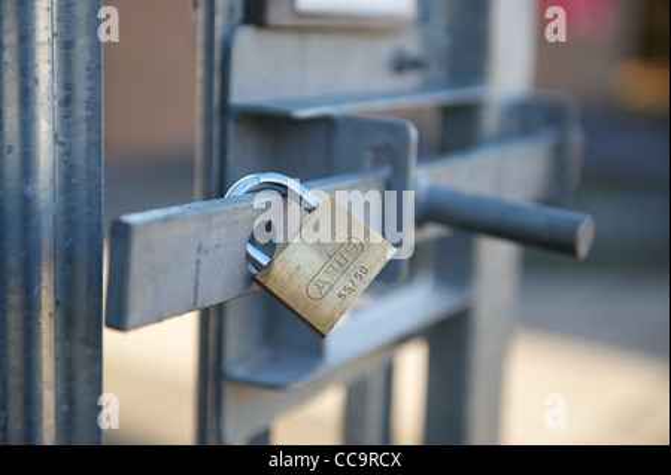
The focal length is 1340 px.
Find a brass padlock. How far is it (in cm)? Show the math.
Position in the image: (319, 259)
Opposite edges: (261, 174), (351, 305)
Apparent size = sqrt((351 - 261)^2 + (305 - 174)^2) = 159 px
True size: about 7.1 cm
Depth = focal length * true size / apparent size = 1340 * 7.1 / 159 = 59.8 cm
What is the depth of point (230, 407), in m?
0.769
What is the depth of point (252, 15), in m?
0.726
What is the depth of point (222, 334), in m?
0.753
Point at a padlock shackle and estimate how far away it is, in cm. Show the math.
Position in the image: (278, 186)
Opposite edges: (252, 273), (282, 174)
Apparent size = sqrt((282 - 252)^2 + (273 - 174)^2) = 103 px
True size: about 4.6 cm
Depth = focal length * true size / apparent size = 1340 * 4.6 / 103 = 59.8 cm
